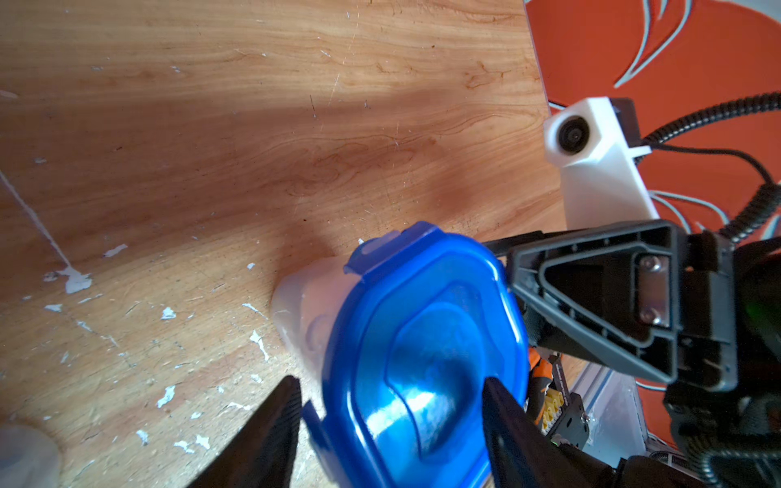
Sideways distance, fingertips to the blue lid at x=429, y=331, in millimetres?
12 millimetres to the right.
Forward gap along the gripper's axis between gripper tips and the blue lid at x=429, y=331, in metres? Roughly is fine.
0.01 metres.
